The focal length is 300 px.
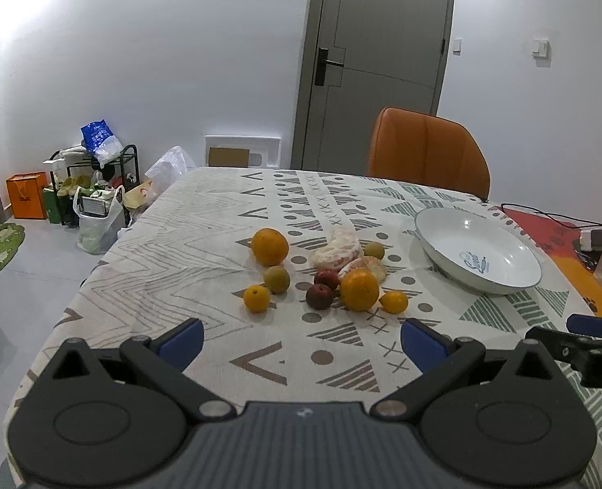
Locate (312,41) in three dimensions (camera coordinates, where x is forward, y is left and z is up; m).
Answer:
(1.432, -0.061, 1.162)

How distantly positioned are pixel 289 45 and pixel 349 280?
165.2cm

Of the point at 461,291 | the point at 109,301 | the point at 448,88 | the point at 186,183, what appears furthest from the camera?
the point at 448,88

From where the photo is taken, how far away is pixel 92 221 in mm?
1381

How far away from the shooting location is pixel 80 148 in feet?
4.72

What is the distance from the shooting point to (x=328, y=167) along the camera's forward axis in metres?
1.83

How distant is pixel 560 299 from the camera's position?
1.076ft

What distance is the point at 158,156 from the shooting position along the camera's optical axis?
5.567 feet

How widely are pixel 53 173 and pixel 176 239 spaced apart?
1.92 meters

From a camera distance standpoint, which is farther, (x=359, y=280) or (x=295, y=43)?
(x=295, y=43)

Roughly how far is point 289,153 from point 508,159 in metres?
1.23

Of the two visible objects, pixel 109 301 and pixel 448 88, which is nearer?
pixel 109 301

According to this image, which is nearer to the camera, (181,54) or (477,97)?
(477,97)

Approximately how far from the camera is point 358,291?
27.5 cm

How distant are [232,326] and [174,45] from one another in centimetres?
179.8

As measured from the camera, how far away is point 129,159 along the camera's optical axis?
1577 millimetres

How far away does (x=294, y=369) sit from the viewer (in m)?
0.22

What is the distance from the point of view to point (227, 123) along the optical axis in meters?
1.65

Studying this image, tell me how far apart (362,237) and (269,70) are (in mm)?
1512

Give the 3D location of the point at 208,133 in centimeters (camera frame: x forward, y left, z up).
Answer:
(167.2, 55.6, 67.0)

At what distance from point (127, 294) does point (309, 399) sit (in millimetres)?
201

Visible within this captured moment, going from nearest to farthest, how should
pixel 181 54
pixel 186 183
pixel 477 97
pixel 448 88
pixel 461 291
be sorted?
pixel 461 291 < pixel 186 183 < pixel 477 97 < pixel 181 54 < pixel 448 88

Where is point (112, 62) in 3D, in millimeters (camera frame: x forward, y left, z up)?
(1341, 1177, 1136)
